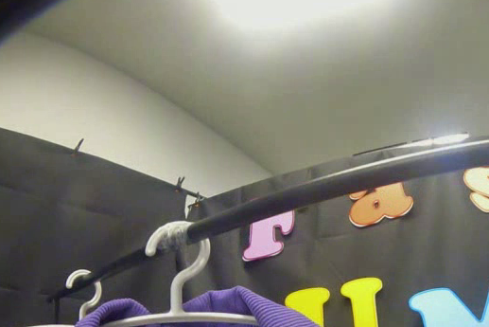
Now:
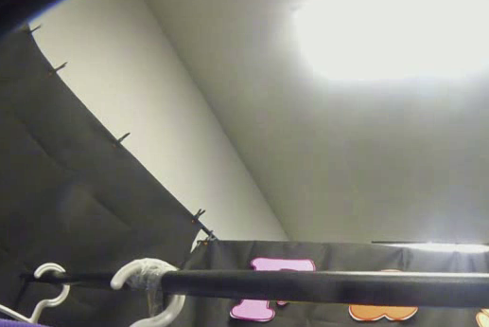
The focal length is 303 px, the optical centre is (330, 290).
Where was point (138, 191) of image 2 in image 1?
[115, 184]
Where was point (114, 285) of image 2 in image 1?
[149, 253]
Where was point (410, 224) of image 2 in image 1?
[385, 135]
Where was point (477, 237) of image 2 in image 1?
[452, 129]
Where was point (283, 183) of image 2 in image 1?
[246, 128]
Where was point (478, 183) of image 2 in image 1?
[437, 79]
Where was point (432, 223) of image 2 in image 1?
[406, 129]
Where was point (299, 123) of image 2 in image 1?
[239, 70]
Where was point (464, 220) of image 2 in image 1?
[436, 116]
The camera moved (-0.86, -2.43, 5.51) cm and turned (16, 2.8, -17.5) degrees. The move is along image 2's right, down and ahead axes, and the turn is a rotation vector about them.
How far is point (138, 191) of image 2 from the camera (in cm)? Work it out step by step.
In image 1: (115, 184)
Lens distortion: too large to triangulate
Depth by eye ≈ 104.0 cm
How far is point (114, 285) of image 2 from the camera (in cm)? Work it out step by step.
In image 1: (149, 253)
Lens distortion: too large to triangulate
Depth by eye ≈ 18.1 cm
